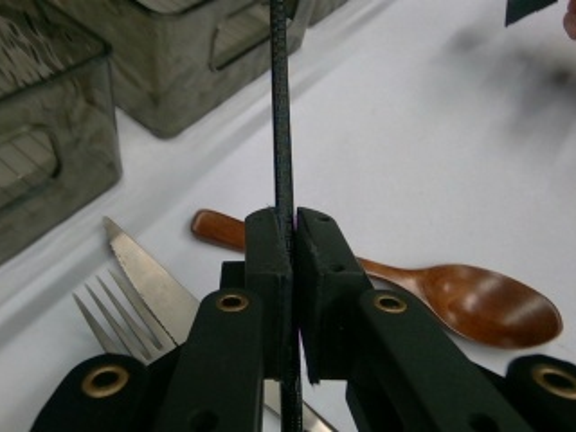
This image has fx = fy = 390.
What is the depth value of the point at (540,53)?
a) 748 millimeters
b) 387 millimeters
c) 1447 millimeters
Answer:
b
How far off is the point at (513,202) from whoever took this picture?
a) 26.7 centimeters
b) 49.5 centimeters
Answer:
a
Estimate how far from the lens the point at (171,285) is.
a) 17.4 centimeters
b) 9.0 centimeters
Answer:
a
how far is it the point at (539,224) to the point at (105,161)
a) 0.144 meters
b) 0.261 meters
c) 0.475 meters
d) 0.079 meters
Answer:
b
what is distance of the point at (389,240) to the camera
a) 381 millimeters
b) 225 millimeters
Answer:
b
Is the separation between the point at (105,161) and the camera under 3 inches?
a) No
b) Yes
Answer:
a
